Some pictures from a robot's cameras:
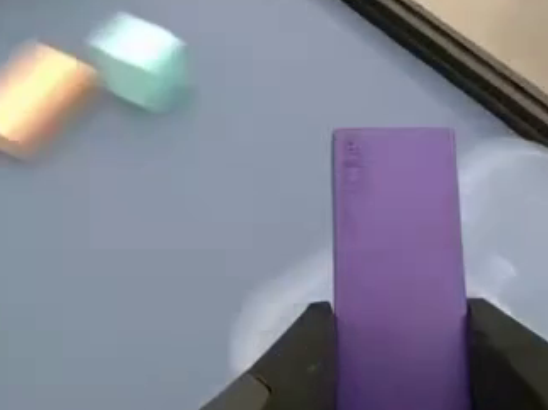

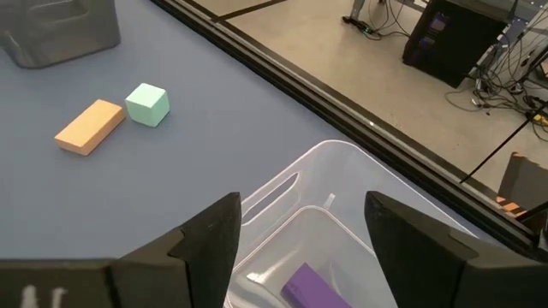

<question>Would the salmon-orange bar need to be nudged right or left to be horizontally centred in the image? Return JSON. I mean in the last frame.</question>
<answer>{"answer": "right"}</answer>
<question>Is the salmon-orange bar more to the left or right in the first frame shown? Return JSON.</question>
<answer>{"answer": "left"}</answer>
